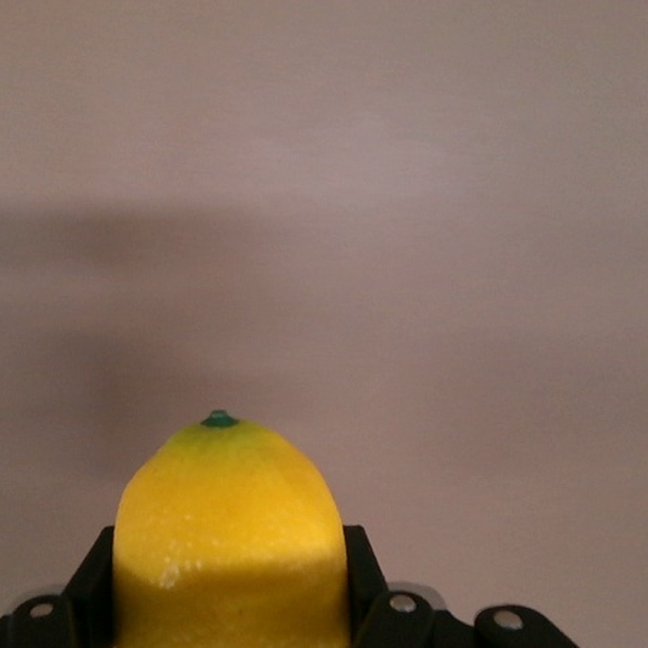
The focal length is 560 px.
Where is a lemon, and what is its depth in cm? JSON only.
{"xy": [230, 556], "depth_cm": 11.3}
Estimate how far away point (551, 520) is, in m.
0.347
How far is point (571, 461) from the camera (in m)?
0.337
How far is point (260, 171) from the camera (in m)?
0.286
